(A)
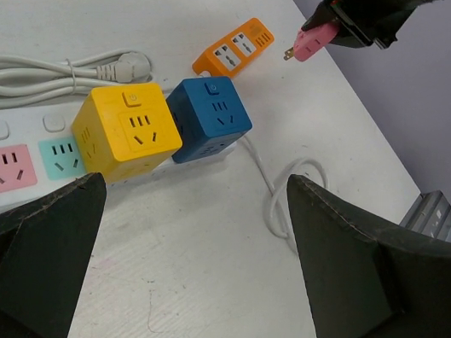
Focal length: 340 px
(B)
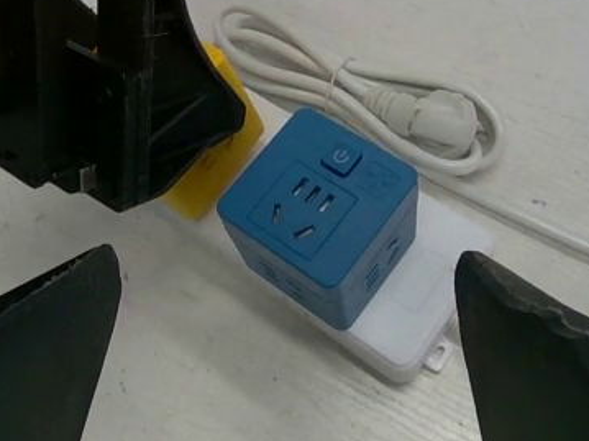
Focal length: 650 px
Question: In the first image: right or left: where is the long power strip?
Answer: Left.

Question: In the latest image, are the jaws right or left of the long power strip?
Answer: Left.

